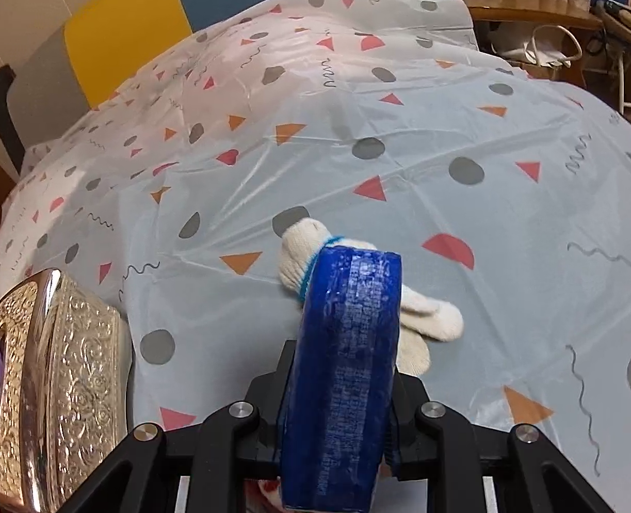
In terms of depth, which comes first from the camera: the white knit glove at pixel (440,321) or the spot at pixel (202,361)? Reply in plain English.

Looks like the white knit glove at pixel (440,321).

In terms of depth, which comes first from the camera: the blue packet at pixel (348,369) or the patterned tablecloth at pixel (446,137)? Reply in plain English.

Looks like the blue packet.

In terms of depth, which comes first from the camera: the spot at pixel (504,372) or the spot at pixel (217,445)? Reply in plain English.

Looks like the spot at pixel (217,445).

In terms of depth, which comes first from the camera: the spot at pixel (486,165) or the spot at pixel (196,405)? Reply in plain English.

Looks like the spot at pixel (196,405).

Depth of the spot at pixel (388,210) from the viewer? Reply in plain English.

Approximately 236 millimetres.

In the actual world, the blue packet at pixel (348,369) is how far from the white knit glove at pixel (440,321)? Reply in plain English.

approx 111 millimetres

Checking: how far is the spot at pixel (129,341) from my camera right now? Reply in plain English.

It's 223 millimetres away.

